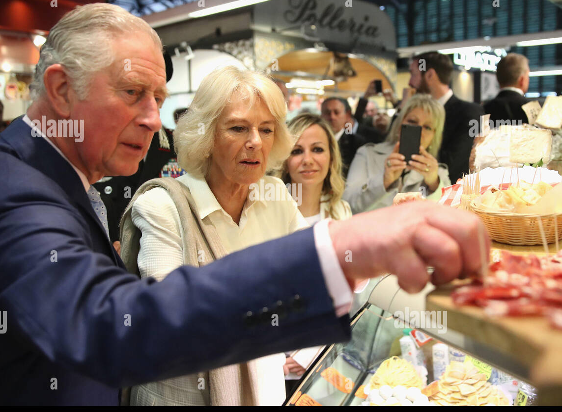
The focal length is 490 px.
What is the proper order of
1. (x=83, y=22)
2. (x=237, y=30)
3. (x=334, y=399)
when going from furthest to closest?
(x=237, y=30) > (x=334, y=399) > (x=83, y=22)

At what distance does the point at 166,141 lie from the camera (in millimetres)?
3451

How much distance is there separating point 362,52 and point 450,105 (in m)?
6.80

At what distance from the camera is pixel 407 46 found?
1707cm

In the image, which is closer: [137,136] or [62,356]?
[62,356]

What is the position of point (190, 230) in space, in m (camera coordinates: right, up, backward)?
(-0.34, -0.09, -1.85)

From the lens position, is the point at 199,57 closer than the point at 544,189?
No

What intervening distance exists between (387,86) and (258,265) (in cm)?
1293

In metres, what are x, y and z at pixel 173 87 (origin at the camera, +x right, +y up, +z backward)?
(-2.33, 2.56, -10.69)

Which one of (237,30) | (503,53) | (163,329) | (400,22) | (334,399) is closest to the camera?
(163,329)

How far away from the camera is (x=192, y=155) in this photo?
2177 mm

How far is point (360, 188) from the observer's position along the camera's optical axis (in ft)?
12.4

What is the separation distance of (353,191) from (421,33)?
13387 millimetres

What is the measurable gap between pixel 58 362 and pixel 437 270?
1.79ft

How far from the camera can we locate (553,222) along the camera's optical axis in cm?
116

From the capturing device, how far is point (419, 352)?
1.94m

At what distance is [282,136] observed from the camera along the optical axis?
2.47m

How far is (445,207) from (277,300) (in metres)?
0.26

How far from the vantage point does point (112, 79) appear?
3.51 feet

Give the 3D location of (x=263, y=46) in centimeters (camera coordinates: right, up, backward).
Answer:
(-31, 287, -893)

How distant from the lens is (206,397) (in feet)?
5.48

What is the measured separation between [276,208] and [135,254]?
0.70 meters
